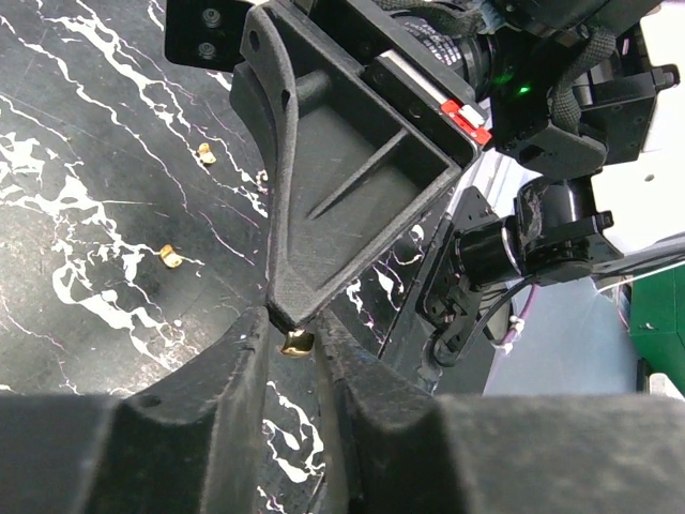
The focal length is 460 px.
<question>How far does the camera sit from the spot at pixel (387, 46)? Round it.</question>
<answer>Roughly 17 centimeters.</answer>
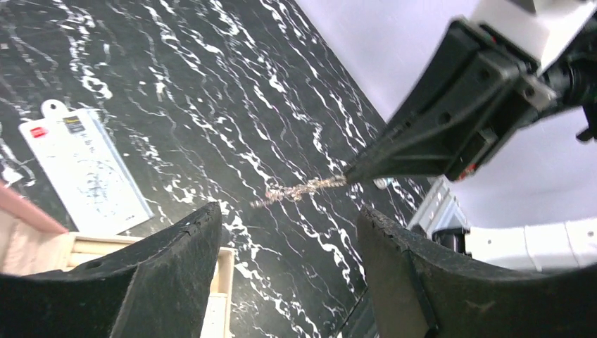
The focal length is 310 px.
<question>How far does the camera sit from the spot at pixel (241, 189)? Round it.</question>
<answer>Roughly 49 centimeters.</answer>
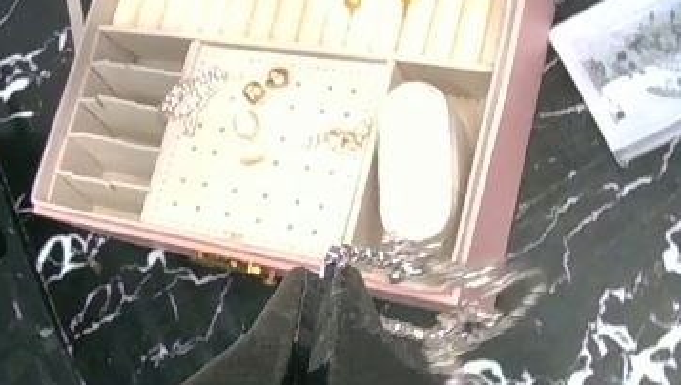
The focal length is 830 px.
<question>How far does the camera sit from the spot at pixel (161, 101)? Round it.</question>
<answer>Roughly 44 centimeters.</answer>
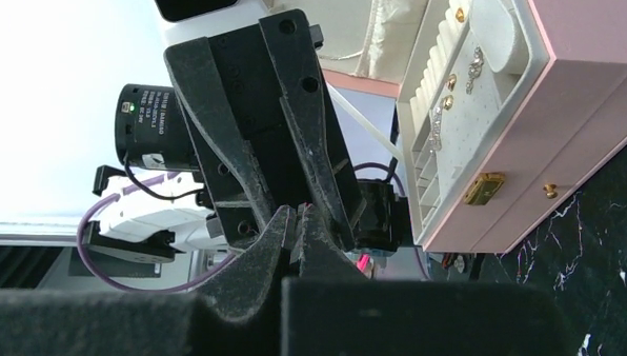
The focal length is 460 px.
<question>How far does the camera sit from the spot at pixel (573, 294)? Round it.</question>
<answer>Roughly 31 centimeters.</answer>
